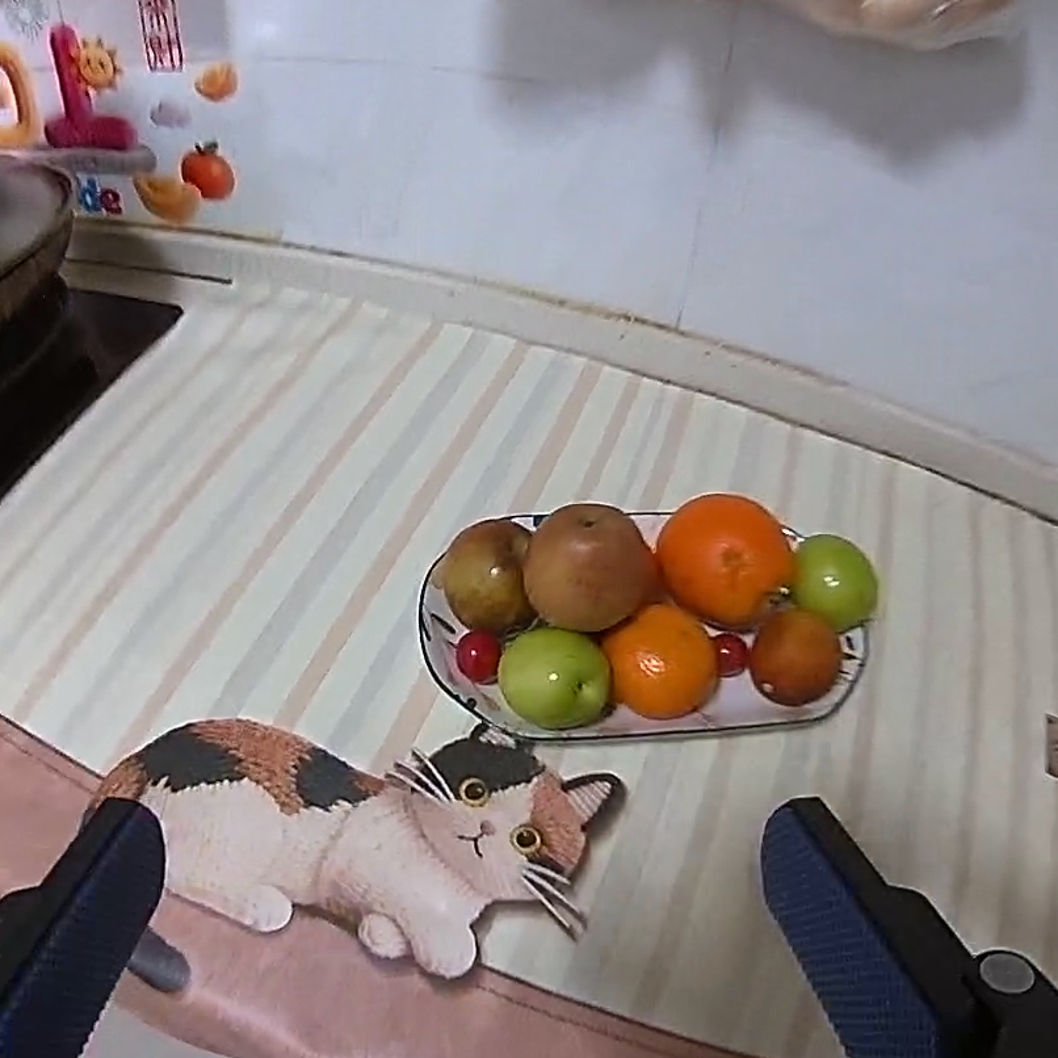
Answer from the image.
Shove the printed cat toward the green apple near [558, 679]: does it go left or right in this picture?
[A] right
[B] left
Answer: A
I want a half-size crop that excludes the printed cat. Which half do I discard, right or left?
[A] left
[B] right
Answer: A
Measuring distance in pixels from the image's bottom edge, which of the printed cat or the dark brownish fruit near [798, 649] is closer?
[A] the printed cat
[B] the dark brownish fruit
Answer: A
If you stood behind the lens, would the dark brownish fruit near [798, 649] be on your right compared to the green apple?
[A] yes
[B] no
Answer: A
